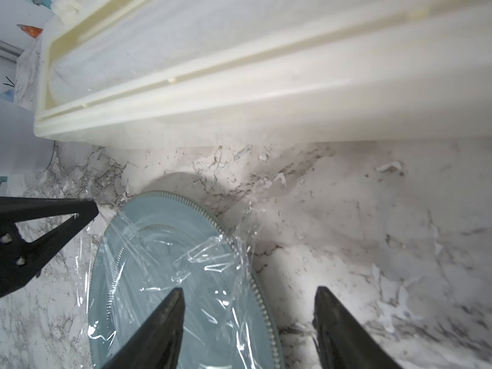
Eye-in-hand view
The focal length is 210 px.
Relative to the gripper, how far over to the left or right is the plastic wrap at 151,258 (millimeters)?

left: 90

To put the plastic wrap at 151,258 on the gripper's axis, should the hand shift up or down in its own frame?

down

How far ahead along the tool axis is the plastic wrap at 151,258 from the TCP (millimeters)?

84

